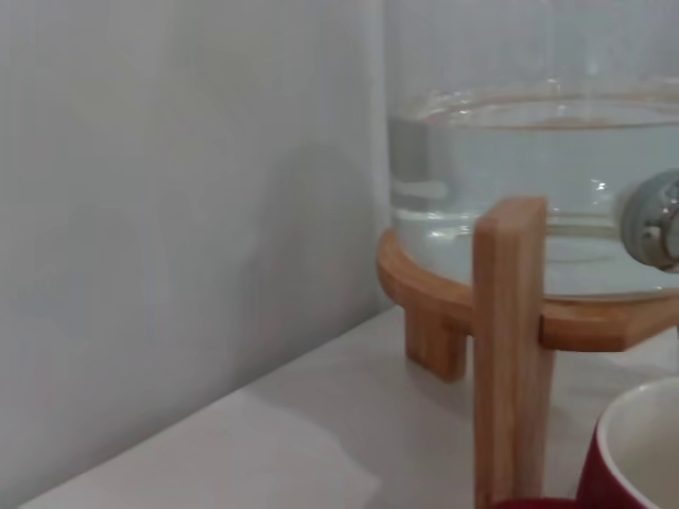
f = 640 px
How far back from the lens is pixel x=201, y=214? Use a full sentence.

Looking through the camera, pixel x=201, y=214 is about 342 mm away.

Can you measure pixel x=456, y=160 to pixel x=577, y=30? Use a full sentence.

The actual distance between pixel x=456, y=160 and pixel x=577, y=30 is close to 132 mm.

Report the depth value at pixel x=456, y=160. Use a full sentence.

Pixel x=456, y=160 lies at roughly 226 mm from the camera.

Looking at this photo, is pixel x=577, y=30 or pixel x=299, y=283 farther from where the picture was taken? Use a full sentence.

Comparing pixel x=577, y=30 with pixel x=299, y=283, the object at greater depth is pixel x=299, y=283.

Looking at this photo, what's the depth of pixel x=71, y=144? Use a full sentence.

Seen from the camera, pixel x=71, y=144 lies at a depth of 286 mm.

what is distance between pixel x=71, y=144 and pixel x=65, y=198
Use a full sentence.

As the crow flies, pixel x=71, y=144 to pixel x=65, y=198 is 24 mm.

